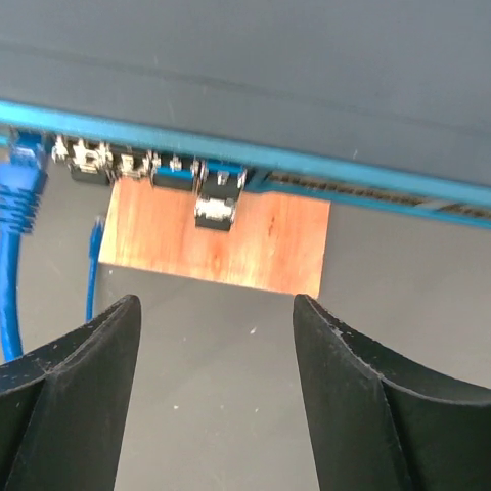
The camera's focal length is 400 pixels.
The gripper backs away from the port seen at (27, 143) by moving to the right.
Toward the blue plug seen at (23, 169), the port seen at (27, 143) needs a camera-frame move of 0.6 cm to the left, 0.6 cm down and 0.9 cm forward.
